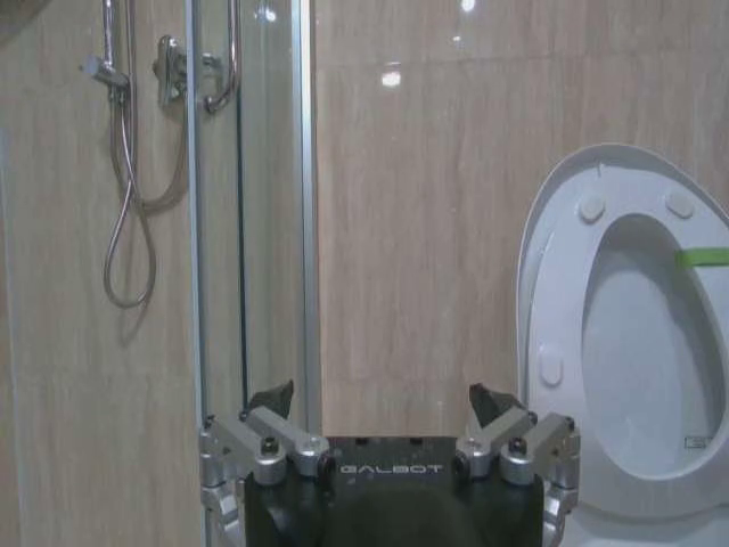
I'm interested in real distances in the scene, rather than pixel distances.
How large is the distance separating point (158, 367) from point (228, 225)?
616mm

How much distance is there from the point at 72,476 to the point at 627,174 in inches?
52.29

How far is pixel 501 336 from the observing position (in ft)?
2.827

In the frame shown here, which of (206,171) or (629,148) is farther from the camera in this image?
(629,148)

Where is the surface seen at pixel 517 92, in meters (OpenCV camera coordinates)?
(0.362, -0.325, 0.877)

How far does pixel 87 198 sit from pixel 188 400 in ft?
1.582

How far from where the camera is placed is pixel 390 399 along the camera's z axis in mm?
875

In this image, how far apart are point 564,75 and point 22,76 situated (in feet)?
4.555

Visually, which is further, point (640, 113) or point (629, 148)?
point (640, 113)

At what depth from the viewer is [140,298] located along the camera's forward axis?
958 mm

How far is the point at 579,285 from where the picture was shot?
583mm

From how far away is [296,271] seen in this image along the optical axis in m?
0.844

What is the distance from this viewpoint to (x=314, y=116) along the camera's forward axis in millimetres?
920

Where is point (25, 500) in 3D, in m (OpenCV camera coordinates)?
(-0.865, 0.432, 0.954)

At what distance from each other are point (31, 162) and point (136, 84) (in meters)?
0.332

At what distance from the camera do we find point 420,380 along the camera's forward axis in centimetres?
87.1

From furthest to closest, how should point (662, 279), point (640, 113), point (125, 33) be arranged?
1. point (125, 33)
2. point (640, 113)
3. point (662, 279)

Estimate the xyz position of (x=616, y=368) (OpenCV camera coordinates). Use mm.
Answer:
(425, 118, 619)

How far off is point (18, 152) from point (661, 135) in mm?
1602

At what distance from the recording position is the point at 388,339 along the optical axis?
0.884 meters

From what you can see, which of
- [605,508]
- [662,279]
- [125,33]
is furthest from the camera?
[125,33]

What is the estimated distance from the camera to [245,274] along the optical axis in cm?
53.1

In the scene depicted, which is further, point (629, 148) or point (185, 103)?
point (185, 103)
